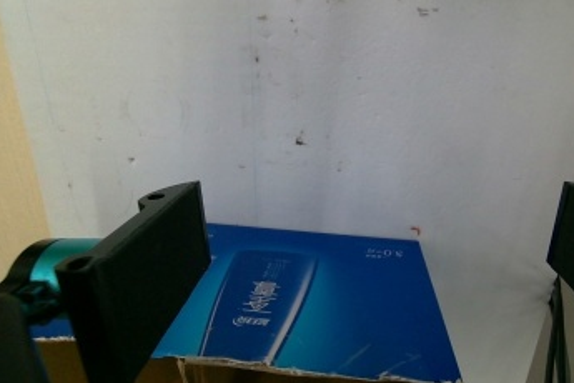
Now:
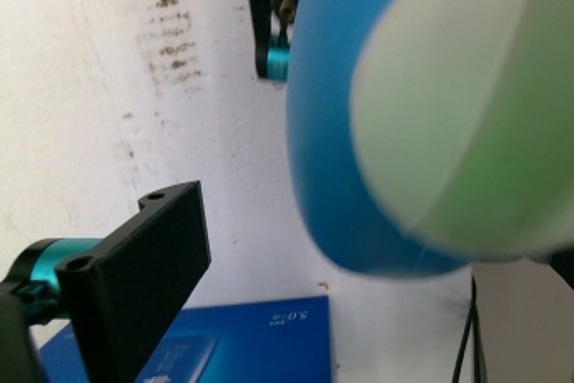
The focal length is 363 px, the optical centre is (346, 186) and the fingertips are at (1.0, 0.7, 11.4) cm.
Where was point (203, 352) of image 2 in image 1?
[306, 268]
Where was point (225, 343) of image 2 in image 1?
[325, 265]
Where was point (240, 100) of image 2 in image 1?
[380, 21]
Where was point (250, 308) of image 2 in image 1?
[344, 239]
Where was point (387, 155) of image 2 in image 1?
out of view
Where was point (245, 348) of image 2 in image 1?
[348, 272]
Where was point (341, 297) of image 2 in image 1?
[431, 244]
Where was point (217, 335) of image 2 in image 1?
[316, 256]
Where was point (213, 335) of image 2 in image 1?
[312, 255]
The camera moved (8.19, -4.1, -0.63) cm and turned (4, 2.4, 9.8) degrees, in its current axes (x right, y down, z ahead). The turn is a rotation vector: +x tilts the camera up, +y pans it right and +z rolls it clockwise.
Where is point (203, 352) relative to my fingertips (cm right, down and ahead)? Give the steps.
Match in image 1: (306, 268)
Lens distortion: small
Without the rotation = (306, 268) rotated by (-4, -2.4, -9.8) degrees = (307, 303)
Disparity in x = 307 - 203 = 104 px
Pixels from centre = 307 - 346 = -39 px
Depth = (focal length · move right - pixels from centre · move ahead) / disparity = (363 · 8.19 - (-39) · (-0.63)) / 104 = (2972.97 - 24.57) / 104 = 2948.4 / 104 = 28.4 cm
Right of the camera ≈ -11.3 cm
Down from the camera ≈ 13.1 cm
From the fingertips = (right, down, depth) - fingertips = (-11.3, 13.1, 28.4) - (1.0, 0.7, 11.4) = (-12.3, 12.4, 17.0) cm
Would closing now pinch that exact spot? no
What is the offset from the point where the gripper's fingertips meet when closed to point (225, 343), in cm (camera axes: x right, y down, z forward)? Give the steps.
Match in image 1: (325, 265)
Lens distortion: small
Without the rotation = (325, 265) rotated by (-4, -2.4, -9.8) degrees = (325, 296)
Disparity in x = 325 - 225 = 100 px
Pixels from centre = 325 - 346 = -21 px
Depth = (focal length · move right - pixels from centre · move ahead) / disparity = (363 · 8.19 - (-21) · (-0.63)) / 100 = (2972.97 - 13.23) / 100 = 2959.74 / 100 = 29.6 cm
Right of the camera ≈ -10.0 cm
Down from the camera ≈ 12.9 cm
From the fingertips = (right, down, depth) - fingertips = (-10.0, 12.9, 29.6) - (1.0, 0.7, 11.4) = (-11.0, 12.2, 18.2) cm
Would closing now pinch that exact spot? no
